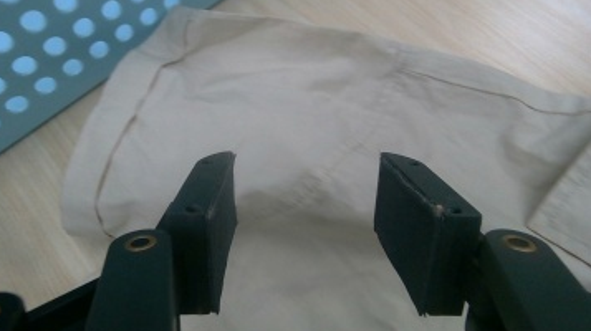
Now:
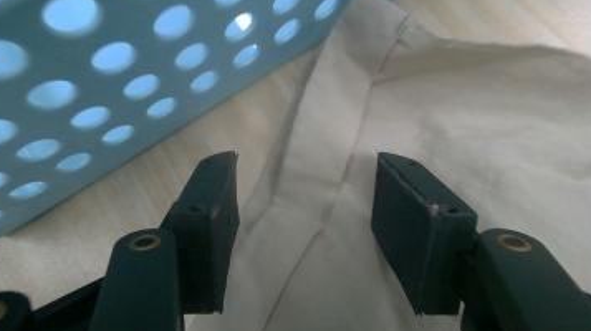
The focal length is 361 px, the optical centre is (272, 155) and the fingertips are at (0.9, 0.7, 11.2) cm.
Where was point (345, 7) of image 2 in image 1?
[162, 20]
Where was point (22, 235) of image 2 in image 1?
out of view
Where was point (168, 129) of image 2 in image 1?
[60, 105]
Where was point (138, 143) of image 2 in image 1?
[37, 115]
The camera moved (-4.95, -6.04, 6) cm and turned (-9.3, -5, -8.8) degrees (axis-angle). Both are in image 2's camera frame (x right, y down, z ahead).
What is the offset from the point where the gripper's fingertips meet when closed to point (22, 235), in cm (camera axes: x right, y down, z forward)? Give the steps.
Same point in image 1: out of view, so can't triangulate
Depth by eye: about 12.3 cm
Right of the camera = (x - centre x) * depth / focal length = (22 - 272) * 12.3 / 361 = -8.5 cm
Down from the camera = (y - centre y) * depth / focal length = (235 - 155) * 12.3 / 361 = 2.7 cm
Offset = (right, down, depth) - fingertips = (-8.5, 2.7, 12.3) - (0.9, 0.7, 11.2) = (-9.4, 2.0, 1.1) cm
If I closed now, would that point be between the fingertips? no
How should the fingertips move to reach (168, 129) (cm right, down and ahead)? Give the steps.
Same point in image 1: (60, 105)
Lens distortion: small
With the camera's turn undone = (60, 105) rotated by (9.3, 5, 8.8) degrees = (107, 17)
Disparity in y = 17 - 129 = -112 px
Pixels from centre = 17 - 155 = -138 px
Depth = (focal length * move down - pixels from centre * move ahead) / disparity = (361 * (-6.04) - (-138) * 6) / (-112) = (-2180.44 - (-828)) / (-112) = -1352.44 / (-112) = 12.1 cm
Right of the camera = (x - centre x) * depth / focal length = (168 - 272) * 12.1 / 361 = -3.5 cm
Down from the camera = (y - centre y) * depth / focal length = (129 - 155) * 12.1 / 361 = -0.9 cm
Offset = (right, down, depth) - fingertips = (-3.5, -0.9, 12.1) - (0.9, 0.7, 11.2) = (-4.4, -1.6, 0.9) cm
If I closed now, would that point be between the fingertips? maybe
